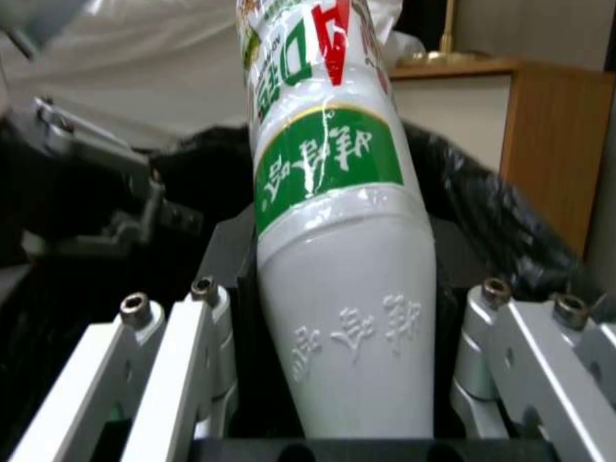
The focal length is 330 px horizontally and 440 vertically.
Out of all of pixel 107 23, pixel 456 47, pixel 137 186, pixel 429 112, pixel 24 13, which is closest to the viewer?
pixel 24 13

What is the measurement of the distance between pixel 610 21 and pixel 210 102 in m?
0.791

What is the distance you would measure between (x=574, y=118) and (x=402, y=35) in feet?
1.404

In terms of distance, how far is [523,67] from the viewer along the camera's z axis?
0.484m

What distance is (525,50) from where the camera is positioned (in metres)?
0.778

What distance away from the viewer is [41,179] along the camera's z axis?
126 millimetres

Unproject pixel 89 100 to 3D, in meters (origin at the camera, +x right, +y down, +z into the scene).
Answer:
(-0.329, -0.148, 0.490)

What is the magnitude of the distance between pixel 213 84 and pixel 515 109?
0.498m

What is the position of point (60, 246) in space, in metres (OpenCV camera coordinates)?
(-0.105, 0.005, 0.138)

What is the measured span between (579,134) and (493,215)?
0.637m

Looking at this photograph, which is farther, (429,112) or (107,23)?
(429,112)

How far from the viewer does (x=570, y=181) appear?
0.610 meters

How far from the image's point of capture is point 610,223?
69.5 centimetres

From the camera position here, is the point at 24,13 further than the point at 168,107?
No

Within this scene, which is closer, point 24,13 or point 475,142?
point 24,13

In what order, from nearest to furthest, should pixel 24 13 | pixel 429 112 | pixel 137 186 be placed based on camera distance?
pixel 24 13 → pixel 137 186 → pixel 429 112

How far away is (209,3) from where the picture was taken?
0.553 m

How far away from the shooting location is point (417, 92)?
0.646m

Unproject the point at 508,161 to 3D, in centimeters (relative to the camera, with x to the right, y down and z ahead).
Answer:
(30.9, -8.1, 50.9)

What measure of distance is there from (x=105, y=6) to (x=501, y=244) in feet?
1.830

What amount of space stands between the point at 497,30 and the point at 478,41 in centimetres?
4.7

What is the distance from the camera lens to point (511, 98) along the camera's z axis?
495 mm

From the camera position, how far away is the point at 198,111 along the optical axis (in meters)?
0.587
